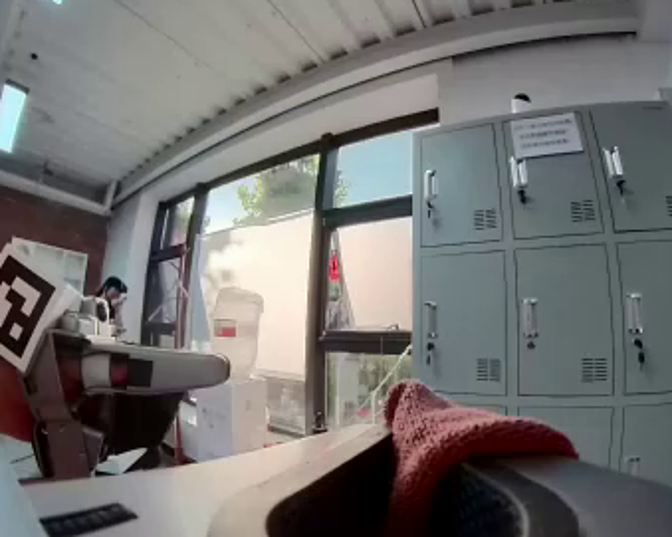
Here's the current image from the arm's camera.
The camera sees pixel (363, 48) at a depth of 1.76 meters.
Between pixel (328, 143) and the knitted red cloth seen at (437, 430), the more distant from the lens is pixel (328, 143).
Between pixel (401, 139) and pixel (149, 335), the one that lies farther from the camera is pixel (149, 335).
The estimated depth of pixel (177, 149) from the camera is 2.96 meters.
